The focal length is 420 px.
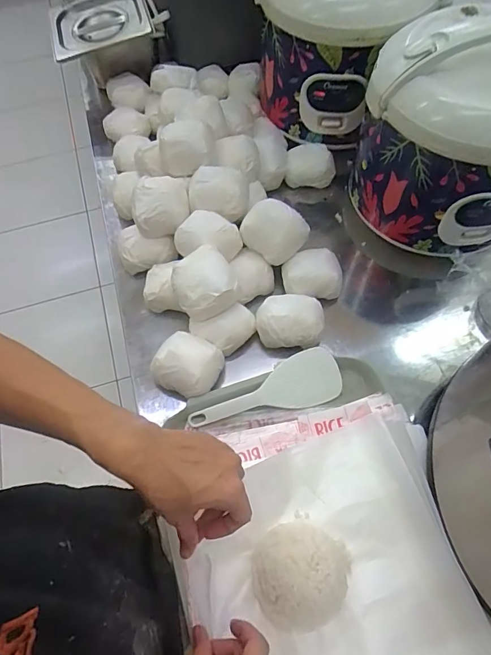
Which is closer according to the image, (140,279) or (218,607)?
(218,607)

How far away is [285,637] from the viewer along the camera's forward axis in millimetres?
415

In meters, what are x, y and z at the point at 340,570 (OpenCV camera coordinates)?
(0.093, 0.237, 0.415)

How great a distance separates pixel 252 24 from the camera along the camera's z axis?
2.468 ft

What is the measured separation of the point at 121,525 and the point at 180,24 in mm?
784

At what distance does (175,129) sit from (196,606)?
23.23 inches

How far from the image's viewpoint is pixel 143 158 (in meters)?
0.633

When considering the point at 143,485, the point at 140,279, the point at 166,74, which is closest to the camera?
the point at 143,485

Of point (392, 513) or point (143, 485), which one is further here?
point (392, 513)

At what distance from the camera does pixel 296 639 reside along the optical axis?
0.414 meters

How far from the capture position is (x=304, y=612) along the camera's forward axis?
1.332 feet

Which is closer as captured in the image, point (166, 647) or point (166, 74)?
point (166, 647)

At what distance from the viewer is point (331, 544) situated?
42.6 centimetres

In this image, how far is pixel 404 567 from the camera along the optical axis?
1.432 ft

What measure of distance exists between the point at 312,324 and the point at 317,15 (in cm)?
43.5

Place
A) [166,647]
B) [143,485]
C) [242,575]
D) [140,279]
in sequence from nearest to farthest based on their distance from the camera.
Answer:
1. [143,485]
2. [166,647]
3. [242,575]
4. [140,279]

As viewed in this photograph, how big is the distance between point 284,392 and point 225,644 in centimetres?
25.8

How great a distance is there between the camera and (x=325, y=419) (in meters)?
0.517

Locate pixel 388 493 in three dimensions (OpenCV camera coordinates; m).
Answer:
(0.158, 0.183, 0.468)

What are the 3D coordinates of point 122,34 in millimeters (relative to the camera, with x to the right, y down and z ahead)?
(-210, -499, 724)

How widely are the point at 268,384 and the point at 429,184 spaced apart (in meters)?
0.306

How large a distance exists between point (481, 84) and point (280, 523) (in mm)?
546

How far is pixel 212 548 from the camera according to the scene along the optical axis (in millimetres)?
445
